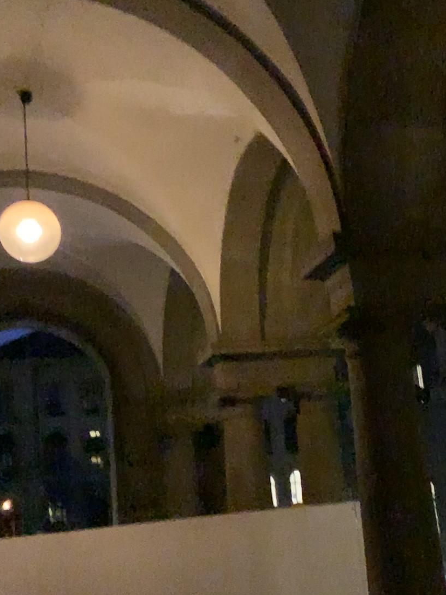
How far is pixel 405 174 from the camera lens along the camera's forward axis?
15.8ft

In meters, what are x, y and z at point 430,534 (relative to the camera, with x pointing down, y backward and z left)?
(1.24, -4.48, -1.08)

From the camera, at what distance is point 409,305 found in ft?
15.4

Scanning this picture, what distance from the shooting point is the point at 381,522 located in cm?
436

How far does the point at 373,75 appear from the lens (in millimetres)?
4649

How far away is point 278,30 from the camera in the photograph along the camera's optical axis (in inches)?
182

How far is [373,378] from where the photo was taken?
4521 mm

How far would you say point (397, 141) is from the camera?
481cm

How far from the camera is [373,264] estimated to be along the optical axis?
15.2ft

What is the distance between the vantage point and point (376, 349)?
14.9ft
